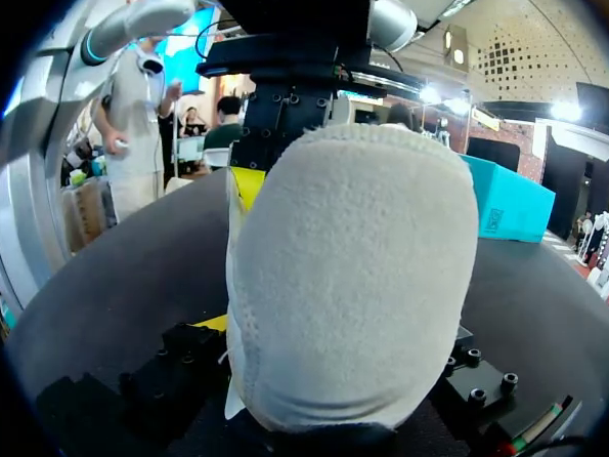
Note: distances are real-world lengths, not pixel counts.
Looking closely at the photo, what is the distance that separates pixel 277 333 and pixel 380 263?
0.090ft

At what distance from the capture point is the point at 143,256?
0.201m

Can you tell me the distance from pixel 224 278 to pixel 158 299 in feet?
0.219

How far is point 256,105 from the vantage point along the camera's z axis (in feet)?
0.331

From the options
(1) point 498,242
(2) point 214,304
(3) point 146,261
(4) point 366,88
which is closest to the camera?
(4) point 366,88

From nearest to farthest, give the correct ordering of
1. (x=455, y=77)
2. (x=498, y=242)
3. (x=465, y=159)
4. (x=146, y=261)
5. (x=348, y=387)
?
(x=348, y=387) → (x=146, y=261) → (x=498, y=242) → (x=465, y=159) → (x=455, y=77)

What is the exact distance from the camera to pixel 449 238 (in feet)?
0.137

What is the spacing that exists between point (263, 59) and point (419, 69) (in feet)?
21.587

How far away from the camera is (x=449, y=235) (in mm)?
42

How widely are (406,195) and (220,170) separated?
768 mm

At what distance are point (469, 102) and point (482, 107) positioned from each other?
0.422 metres

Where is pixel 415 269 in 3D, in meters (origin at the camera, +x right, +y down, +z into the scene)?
(0.024, 0.009, 0.041)

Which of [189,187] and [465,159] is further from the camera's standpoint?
[189,187]

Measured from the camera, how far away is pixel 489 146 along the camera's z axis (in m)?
3.499

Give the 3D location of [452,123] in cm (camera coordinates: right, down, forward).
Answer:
(383.4, -283.1, 419.0)

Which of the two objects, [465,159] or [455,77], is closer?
[465,159]

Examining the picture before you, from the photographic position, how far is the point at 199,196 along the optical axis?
0.416 m

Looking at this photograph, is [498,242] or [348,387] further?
[498,242]

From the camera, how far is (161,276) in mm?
175

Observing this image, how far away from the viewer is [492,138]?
143.02 inches

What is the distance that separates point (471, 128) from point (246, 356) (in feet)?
21.124

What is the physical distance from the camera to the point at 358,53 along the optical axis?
0.083 meters

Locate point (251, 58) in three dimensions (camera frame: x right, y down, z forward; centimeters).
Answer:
(-3.1, -9.2, 8.8)
